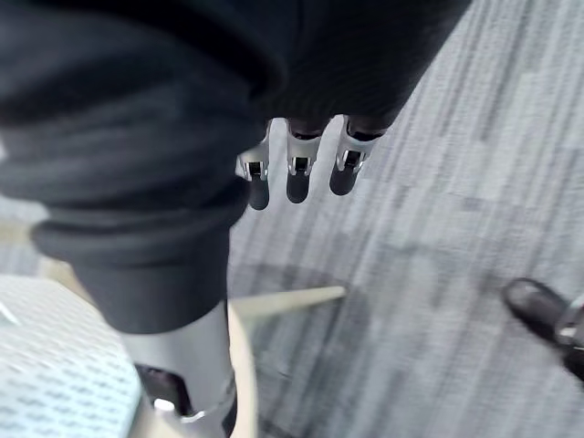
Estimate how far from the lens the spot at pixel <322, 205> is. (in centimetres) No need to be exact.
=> 62 cm
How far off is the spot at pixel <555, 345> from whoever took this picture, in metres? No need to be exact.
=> 0.43 m
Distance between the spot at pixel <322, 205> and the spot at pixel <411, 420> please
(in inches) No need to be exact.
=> 17 in
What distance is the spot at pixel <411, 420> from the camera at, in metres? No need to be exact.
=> 0.49 m
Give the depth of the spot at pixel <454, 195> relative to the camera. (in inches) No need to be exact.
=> 20 in
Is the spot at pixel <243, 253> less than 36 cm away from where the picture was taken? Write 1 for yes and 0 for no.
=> 0
